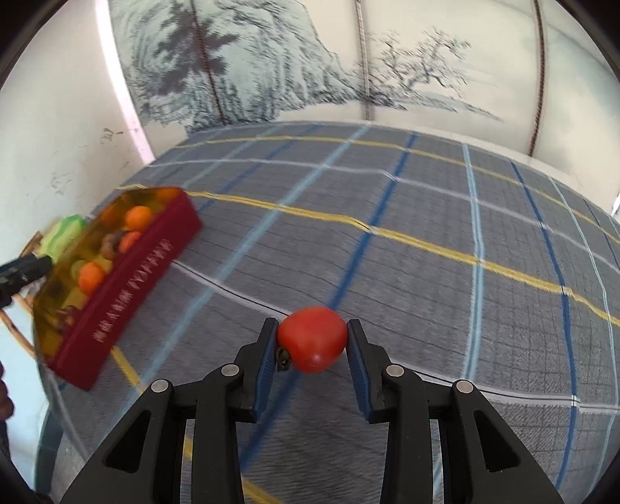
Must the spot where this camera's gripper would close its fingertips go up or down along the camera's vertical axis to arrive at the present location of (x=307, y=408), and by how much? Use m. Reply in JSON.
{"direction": "down", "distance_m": 0.047}

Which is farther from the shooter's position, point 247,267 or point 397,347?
point 247,267

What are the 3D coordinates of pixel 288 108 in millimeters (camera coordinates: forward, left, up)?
(622, 68, 472)

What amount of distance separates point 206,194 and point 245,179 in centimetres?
6.0

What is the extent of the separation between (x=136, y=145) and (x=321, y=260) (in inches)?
48.84

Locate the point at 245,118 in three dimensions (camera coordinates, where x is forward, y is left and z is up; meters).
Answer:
(0.681, 0.222, 0.486)

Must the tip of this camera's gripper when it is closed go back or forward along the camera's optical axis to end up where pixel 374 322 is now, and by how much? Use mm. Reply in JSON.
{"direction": "forward", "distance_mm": 23}

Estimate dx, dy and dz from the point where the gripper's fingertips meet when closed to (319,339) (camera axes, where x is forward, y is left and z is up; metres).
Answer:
(-0.031, -0.003, 0.004)

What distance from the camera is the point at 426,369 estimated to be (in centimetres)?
12.4

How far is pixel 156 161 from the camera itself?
52.6 centimetres

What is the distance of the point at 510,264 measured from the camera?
0.162 meters

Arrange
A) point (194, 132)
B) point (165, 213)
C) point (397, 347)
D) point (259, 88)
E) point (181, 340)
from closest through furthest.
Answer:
1. point (397, 347)
2. point (181, 340)
3. point (165, 213)
4. point (259, 88)
5. point (194, 132)

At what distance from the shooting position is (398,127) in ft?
1.393

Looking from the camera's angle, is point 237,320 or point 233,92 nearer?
point 237,320

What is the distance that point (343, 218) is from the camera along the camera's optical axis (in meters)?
0.228

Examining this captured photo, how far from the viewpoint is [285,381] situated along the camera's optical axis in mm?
132

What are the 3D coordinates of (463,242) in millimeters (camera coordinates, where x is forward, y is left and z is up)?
(189, -141, 19)

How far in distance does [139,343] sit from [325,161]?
322 mm

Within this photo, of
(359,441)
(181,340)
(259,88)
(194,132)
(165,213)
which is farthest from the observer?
(194,132)

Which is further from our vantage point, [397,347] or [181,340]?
[181,340]

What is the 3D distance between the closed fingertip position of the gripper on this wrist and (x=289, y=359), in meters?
0.032

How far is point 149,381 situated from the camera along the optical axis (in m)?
0.134

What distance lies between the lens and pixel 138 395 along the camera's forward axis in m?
0.125

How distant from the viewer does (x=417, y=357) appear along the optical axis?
0.130 meters

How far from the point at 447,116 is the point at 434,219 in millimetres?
487

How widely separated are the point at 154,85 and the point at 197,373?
1059mm
